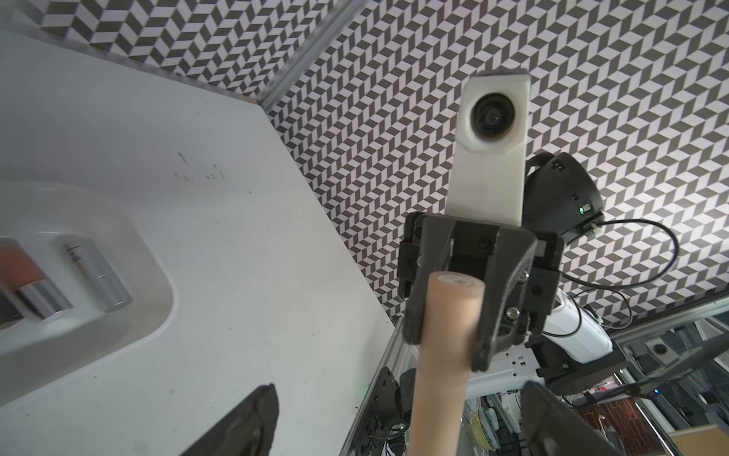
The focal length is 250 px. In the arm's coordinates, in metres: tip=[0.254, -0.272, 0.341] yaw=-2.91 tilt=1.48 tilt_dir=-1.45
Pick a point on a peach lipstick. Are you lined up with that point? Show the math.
Peach lipstick: at (445, 355)
Spot straight below the gripper: below the image
Offset right in the image ≈ 0.014 m
Offset up in the image ≈ 0.012 m
Image right, in the arm's axes = (cos(yaw), sin(yaw)) = (cos(-2.91), sin(-2.91)) = (-0.973, -0.230)
Image up, in the arm's axes = (-sin(yaw), cos(yaw)) = (0.230, -0.973)
Move = offset right × image right + offset up × image up = 0.014 × (-0.973, -0.230) + 0.012 × (0.230, -0.973) = (-0.011, -0.015) m
Goal = tip + move = (0.254, -0.272) + (-0.011, -0.015) = (0.243, -0.287) m
Distance to move = √((-0.011)² + (-0.015)²) = 0.019 m
Lined up (within 0.02 m)? 0.019 < 0.02, so yes
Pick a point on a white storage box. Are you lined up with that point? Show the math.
White storage box: at (157, 284)
Spot straight below the gripper: below the image
Offset right in the image ≈ -0.079 m
Offset up in the image ≈ 0.168 m
Image right, in the arm's axes = (cos(yaw), sin(yaw)) = (cos(-2.91), sin(-2.91)) = (-0.973, -0.230)
Image up, in the arm's axes = (-sin(yaw), cos(yaw)) = (0.230, -0.973)
Move = offset right × image right + offset up × image up = -0.079 × (-0.973, -0.230) + 0.168 × (0.230, -0.973) = (0.116, -0.145) m
Goal = tip + move = (0.254, -0.272) + (0.116, -0.145) = (0.370, -0.417) m
Distance to move = √(0.116² + (-0.145)²) = 0.186 m
Lined up (within 0.02 m)? 0.186 ≥ 0.02, so no
